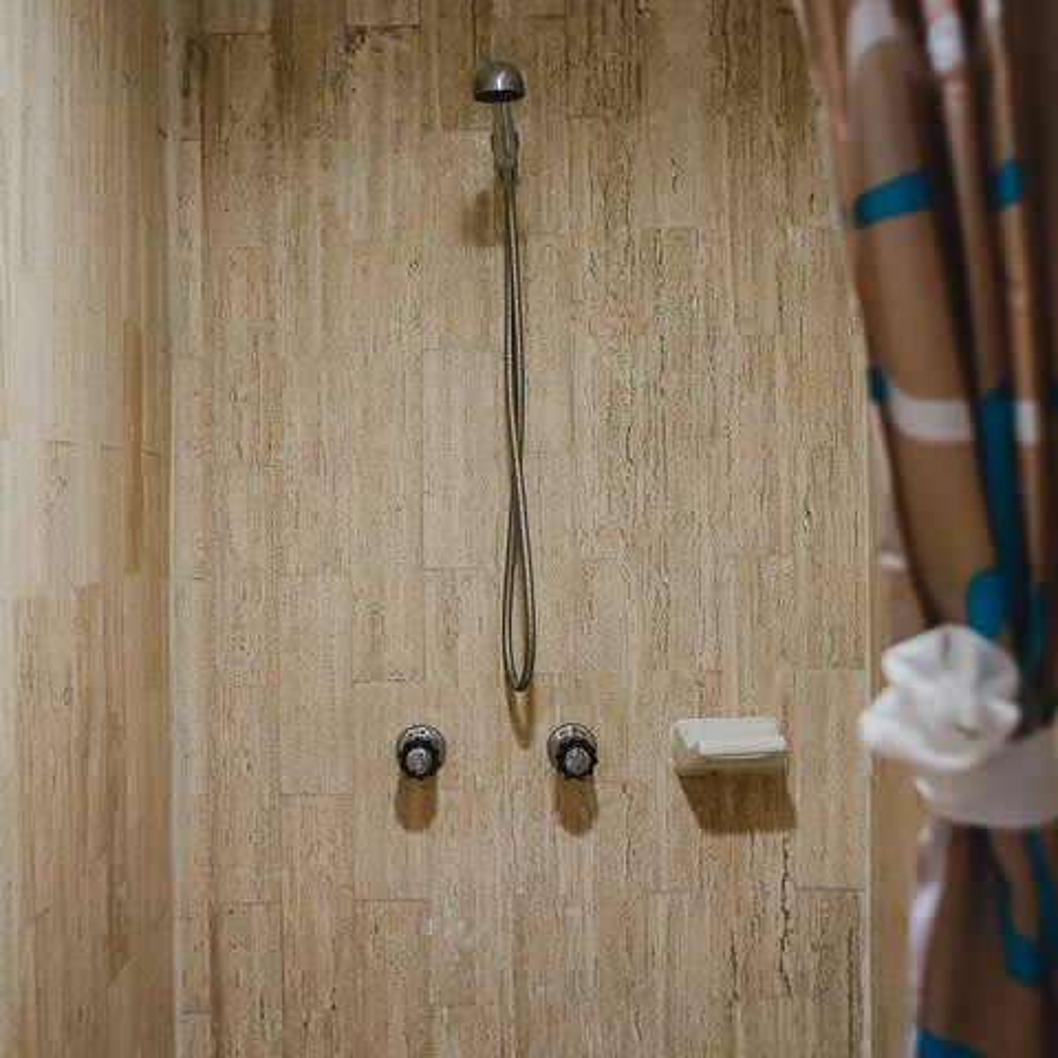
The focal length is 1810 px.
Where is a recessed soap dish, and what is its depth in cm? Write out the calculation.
Pixel: (728, 746)
Edges: (671, 746), (783, 746)
Size in pixels = 783 - 671 = 112 px
True size ≈ 15.5 cm
Distance = focal length · true size / size in pixels = 1810 · 15.5 / 112 = 250.5 cm
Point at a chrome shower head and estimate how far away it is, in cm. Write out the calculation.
Pixel: (499, 98)
Edges: (494, 62), (510, 184)
Size in pixels = √((510 - 494)² + (184 - 62)²) = 123 px
True size ≈ 16.0 cm
Distance = focal length · true size / size in pixels = 1810 · 16.0 / 123 = 235.4 cm
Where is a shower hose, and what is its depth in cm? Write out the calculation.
Pixel: (514, 452)
Edges: (510, 170), (519, 686)
Size in pixels = √((519 - 510)² + (686 - 170)²) = 516 px
True size ≈ 72.4 cm
Distance = focal length · true size / size in pixels = 1810 · 72.4 / 516 = 254.0 cm
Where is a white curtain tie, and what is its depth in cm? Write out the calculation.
Pixel: (964, 732)
Edges: (895, 644), (1037, 825)
Size in pixels = √((1037 - 895)² + (825 - 644)²) = 230 px
True size ≈ 17.0 cm
Distance = focal length · true size / size in pixels = 1810 · 17.0 / 230 = 133.8 cm
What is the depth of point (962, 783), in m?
1.352
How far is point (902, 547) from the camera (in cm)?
135.5
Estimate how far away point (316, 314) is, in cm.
257.3
